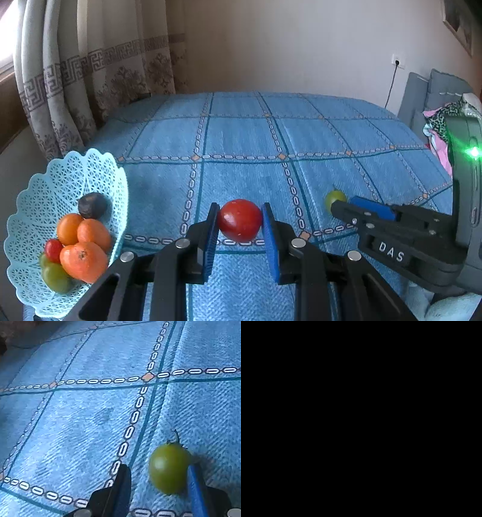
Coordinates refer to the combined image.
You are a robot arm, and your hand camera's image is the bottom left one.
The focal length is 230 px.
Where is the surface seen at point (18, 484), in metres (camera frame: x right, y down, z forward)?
(-0.096, 0.060, 0.194)

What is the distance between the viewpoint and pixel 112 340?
0.972 feet

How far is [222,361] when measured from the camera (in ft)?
0.637

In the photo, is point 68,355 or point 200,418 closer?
point 200,418

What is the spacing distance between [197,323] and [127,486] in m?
0.223

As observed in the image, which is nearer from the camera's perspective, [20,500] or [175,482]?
[175,482]

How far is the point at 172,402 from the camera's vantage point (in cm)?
18.7

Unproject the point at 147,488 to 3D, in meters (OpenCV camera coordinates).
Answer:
(0.017, 0.046, 0.148)

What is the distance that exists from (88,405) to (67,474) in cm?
7.6

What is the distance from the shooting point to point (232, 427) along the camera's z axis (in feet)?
0.489

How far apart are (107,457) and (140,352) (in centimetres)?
13.2

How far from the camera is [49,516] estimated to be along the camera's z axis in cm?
16.3

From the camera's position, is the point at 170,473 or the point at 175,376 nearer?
the point at 170,473

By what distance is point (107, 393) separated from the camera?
0.759 feet

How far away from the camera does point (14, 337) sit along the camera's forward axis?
0.475 metres

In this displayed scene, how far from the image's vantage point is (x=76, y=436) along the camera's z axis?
0.207 meters

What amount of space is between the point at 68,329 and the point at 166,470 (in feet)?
1.152
